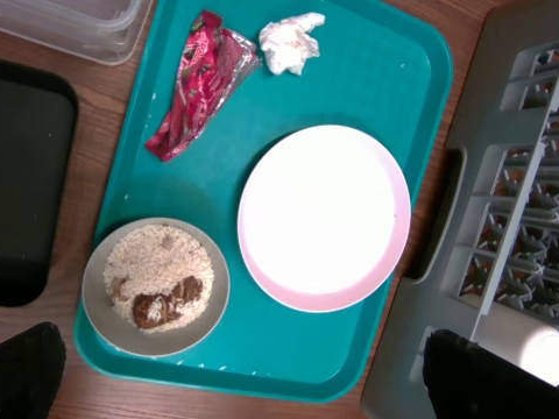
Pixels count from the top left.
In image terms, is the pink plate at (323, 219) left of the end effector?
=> No.
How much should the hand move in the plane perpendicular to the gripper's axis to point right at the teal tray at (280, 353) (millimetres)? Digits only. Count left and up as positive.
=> (-36, -240)
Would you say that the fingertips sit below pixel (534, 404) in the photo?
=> No.
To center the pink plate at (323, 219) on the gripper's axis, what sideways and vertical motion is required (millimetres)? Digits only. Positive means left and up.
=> (-79, -107)
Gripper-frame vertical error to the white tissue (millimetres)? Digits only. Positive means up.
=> 56
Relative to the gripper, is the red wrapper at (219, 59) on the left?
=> Yes.
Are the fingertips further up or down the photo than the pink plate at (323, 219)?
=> Down.
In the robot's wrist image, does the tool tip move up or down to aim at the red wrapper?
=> up
